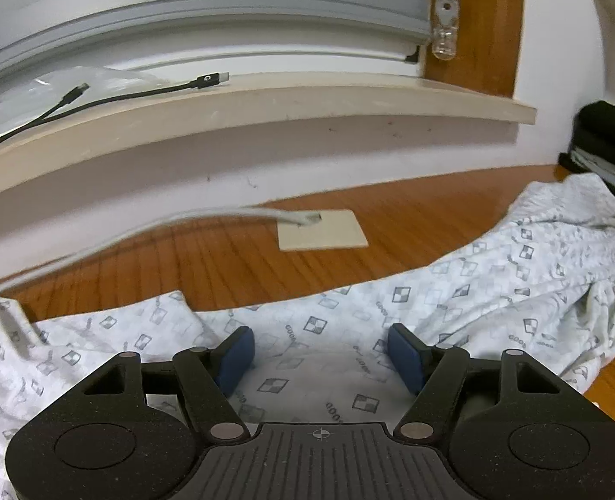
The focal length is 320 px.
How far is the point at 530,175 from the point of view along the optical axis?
0.421 m

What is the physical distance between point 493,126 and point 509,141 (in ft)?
0.192

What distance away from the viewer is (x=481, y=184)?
366mm

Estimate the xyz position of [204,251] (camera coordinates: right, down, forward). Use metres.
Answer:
(-0.077, 0.001, 0.234)

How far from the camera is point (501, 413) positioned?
2.32 inches

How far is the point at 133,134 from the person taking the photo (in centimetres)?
17.5

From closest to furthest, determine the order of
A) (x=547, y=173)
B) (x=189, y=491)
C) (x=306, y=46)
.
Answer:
1. (x=189, y=491)
2. (x=306, y=46)
3. (x=547, y=173)

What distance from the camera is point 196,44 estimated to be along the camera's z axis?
0.854ft

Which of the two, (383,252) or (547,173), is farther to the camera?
(547,173)

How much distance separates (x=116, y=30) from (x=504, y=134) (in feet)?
1.649

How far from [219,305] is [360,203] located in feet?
0.552

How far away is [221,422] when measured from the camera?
0.066m

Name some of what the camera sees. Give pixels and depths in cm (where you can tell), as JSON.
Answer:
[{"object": "black cable", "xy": [99, 100]}, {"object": "white garment", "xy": [509, 273]}, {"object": "wooden table", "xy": [272, 260], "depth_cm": 22.8}, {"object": "window sill", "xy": [272, 100]}, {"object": "pale square card", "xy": [321, 230], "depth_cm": 26.1}, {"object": "white drawstring", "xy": [185, 214], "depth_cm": 23.0}]

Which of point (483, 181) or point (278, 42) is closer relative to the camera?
point (278, 42)

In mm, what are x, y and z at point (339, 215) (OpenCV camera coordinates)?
(28, -30, 280)

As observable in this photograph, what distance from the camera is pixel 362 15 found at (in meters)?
0.295

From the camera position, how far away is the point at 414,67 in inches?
15.09

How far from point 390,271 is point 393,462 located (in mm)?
177
